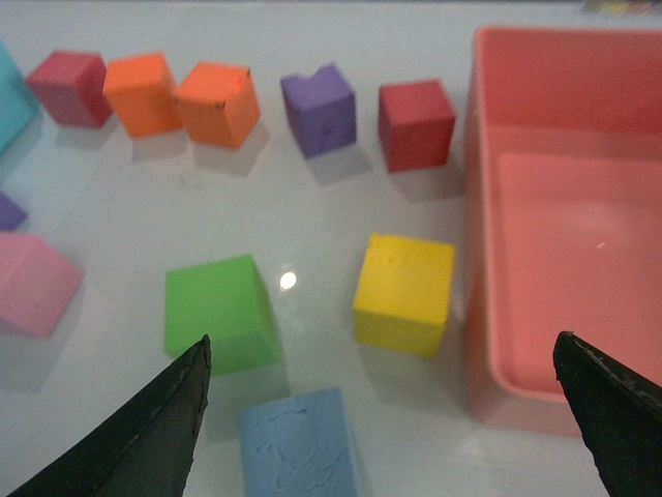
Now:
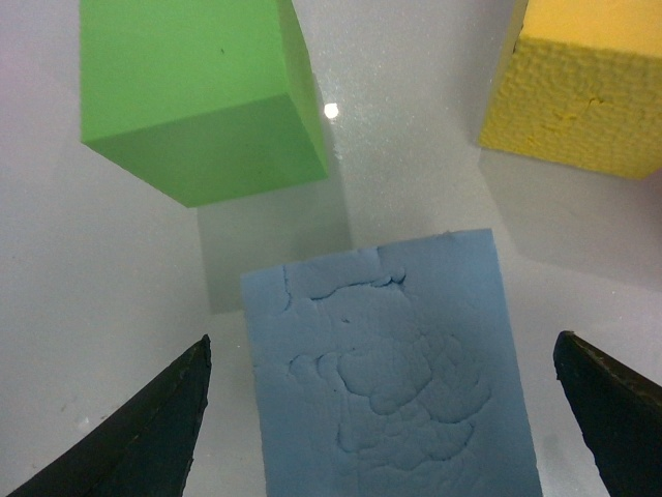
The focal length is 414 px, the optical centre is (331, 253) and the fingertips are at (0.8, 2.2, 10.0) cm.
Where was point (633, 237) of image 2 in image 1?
[433, 388]
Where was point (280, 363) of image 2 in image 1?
[253, 449]
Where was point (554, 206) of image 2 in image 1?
[396, 373]
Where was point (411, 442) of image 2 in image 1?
[307, 480]
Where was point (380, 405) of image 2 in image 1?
[295, 465]
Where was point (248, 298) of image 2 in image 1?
[240, 421]
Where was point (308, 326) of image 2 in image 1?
[266, 432]
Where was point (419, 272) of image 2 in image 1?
[312, 406]
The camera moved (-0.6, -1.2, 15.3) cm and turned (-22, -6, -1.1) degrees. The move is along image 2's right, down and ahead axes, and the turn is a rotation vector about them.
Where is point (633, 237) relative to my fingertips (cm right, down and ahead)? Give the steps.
Same point in image 1: (433, 388)
Lens distortion: small
Without the rotation = (433, 388) rotated by (22, 6, 1.1) degrees = (473, 228)
Shift in x = 473 - 633 = -160 px
Pixels from centre = 473 - 331 = 142 px
Depth = (focal length × move right - pixels from centre × move ahead) / shift = (414 × (-0.6) - 142 × 15.3) / (-160) = (-248.4 - 2172.6) / (-160) = -2421 / (-160) = 15.1 cm
Right of the camera ≈ 11.2 cm
Down from the camera ≈ -0.6 cm
From the fingertips = (right, down, depth) - fingertips = (11.2, -0.6, 15.1) - (0.8, 2.2, 10.0) = (10.4, -2.8, 5.1) cm
If I closed now, would that point be between the fingertips? no
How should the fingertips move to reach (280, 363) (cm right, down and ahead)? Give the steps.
Same point in image 1: (253, 449)
Lens distortion: small
Without the rotation = (253, 449) rotated by (22, 6, 1.1) degrees = (301, 275)
Shift in y = 275 - 363 = -88 px
Pixels from centre = 275 - 253 = 22 px
Depth = (focal length × move down - pixels from centre × move ahead) / shift = (414 × (-1.2) - 22 × 15.3) / (-88) = (-496.8 - 336.6) / (-88) = -833.4 / (-88) = 9.5 cm
Right of the camera = (x - centre x) × depth / focal length = (280 - 331) × 9.5 / 414 = -1.2 cm
Down from the camera = (y - centre y) × depth / focal length = (363 - 253) × 9.5 / 414 = 2.5 cm
From the fingertips = (right, down, depth) - fingertips = (-1.2, 2.5, 9.5) - (0.8, 2.2, 10.0) = (-2.0, 0.3, -0.5) cm
If I closed now, would that point be between the fingertips? yes
